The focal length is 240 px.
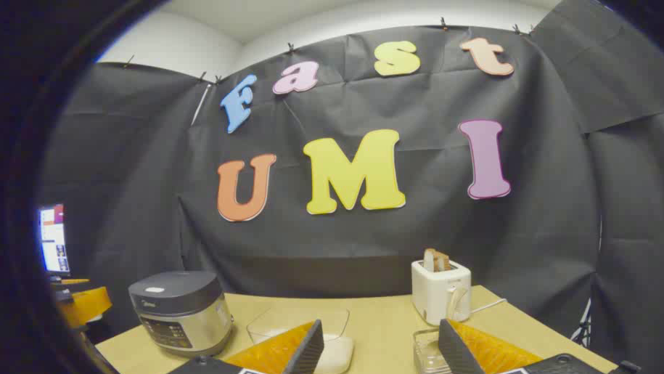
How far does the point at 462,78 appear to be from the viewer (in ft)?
2.46

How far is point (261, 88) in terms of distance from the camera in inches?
42.33

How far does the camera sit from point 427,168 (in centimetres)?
73.0

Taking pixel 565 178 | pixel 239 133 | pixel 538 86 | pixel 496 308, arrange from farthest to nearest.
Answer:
pixel 239 133
pixel 538 86
pixel 565 178
pixel 496 308

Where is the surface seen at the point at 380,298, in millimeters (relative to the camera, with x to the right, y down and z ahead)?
(157, 423, 712)

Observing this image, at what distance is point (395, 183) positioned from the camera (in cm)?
75.7

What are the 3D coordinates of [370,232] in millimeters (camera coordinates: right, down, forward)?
(125, 164, 757)

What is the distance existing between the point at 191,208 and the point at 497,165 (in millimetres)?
1288

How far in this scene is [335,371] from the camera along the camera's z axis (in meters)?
0.31

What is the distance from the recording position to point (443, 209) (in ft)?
2.26

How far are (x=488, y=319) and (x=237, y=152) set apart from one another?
1.17m

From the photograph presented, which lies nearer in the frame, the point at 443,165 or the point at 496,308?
the point at 496,308

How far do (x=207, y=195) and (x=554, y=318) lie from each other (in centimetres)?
155.3

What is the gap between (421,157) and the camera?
0.74 meters

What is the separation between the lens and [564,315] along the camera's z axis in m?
0.41

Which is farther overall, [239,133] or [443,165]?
[239,133]

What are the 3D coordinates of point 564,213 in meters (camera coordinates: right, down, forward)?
(0.781, 0.044, 0.525)

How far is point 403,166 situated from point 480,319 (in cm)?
57.7

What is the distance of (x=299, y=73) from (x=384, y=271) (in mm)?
1041

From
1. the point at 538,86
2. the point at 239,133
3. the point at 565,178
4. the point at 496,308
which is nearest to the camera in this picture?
the point at 496,308

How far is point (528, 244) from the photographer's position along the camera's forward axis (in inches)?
23.11

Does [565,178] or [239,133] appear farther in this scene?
[239,133]

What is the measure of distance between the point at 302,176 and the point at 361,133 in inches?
10.71
